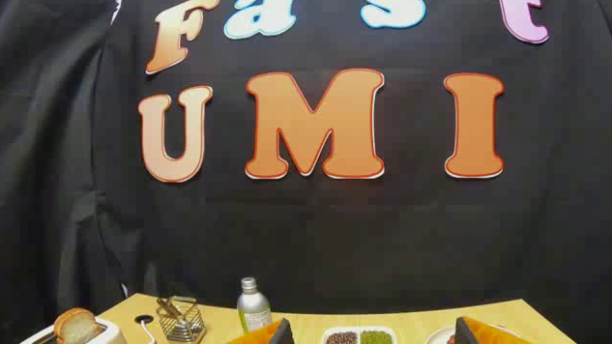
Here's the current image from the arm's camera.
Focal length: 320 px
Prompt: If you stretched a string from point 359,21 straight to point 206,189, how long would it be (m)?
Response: 0.699 m

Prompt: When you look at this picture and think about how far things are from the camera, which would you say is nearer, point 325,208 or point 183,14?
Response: point 325,208

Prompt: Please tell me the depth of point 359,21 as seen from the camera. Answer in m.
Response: 0.782 m

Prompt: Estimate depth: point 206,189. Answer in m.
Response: 0.922 m

